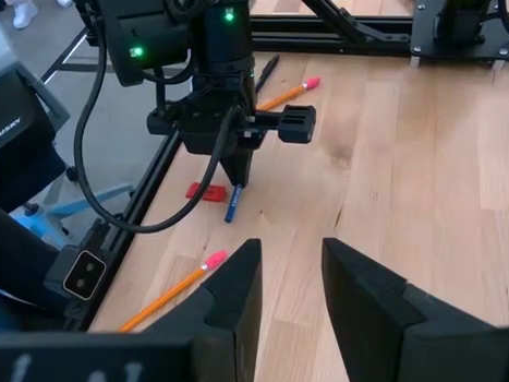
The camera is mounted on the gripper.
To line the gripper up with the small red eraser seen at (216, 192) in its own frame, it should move 69mm left and 95mm down.
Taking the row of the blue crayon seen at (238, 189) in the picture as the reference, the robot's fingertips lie below it.
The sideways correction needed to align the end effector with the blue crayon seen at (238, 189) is 42mm left.
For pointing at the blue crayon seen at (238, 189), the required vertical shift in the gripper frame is down.
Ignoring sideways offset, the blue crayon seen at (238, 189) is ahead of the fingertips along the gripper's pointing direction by 310mm.
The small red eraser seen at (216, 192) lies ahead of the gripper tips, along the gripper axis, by 315mm.
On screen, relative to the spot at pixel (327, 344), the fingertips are higher.
